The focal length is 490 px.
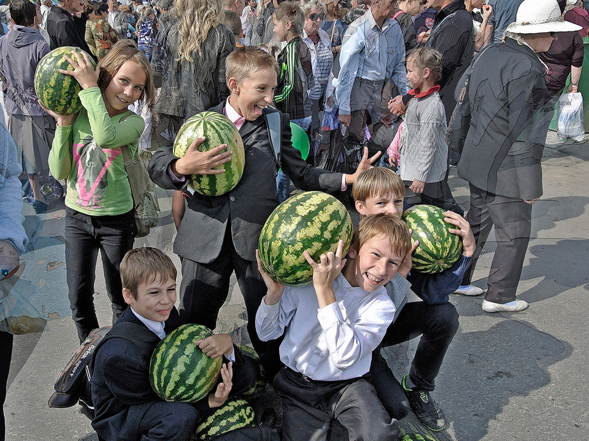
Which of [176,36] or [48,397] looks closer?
[48,397]

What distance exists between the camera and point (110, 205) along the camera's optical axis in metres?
2.88

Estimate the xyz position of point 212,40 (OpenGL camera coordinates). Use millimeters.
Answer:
(-734, 1609, -4309)

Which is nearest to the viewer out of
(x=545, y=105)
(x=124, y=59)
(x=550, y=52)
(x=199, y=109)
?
(x=124, y=59)

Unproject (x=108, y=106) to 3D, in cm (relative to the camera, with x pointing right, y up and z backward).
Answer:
(-112, 68, -287)

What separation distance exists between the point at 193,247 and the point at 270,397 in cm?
107

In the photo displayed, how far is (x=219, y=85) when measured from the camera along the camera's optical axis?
14.6 feet

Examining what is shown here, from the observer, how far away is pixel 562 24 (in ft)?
12.5

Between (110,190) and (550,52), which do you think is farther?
(550,52)

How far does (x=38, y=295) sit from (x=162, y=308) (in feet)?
1.96

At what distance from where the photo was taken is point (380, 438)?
2.22 metres

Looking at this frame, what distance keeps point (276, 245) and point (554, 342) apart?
2581 mm

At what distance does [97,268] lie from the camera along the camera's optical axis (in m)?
4.79

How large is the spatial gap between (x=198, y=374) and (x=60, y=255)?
2.96 feet

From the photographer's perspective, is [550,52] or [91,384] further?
[550,52]

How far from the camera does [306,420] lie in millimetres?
2448

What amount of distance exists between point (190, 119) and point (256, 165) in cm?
44

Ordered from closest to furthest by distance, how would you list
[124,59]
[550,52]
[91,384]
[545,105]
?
[91,384], [124,59], [545,105], [550,52]

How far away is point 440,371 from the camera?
341 cm

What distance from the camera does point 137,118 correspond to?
290 centimetres

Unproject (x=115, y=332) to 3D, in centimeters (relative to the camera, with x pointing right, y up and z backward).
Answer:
(-88, -55, -236)

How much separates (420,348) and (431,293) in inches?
14.4

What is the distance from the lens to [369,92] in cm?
596
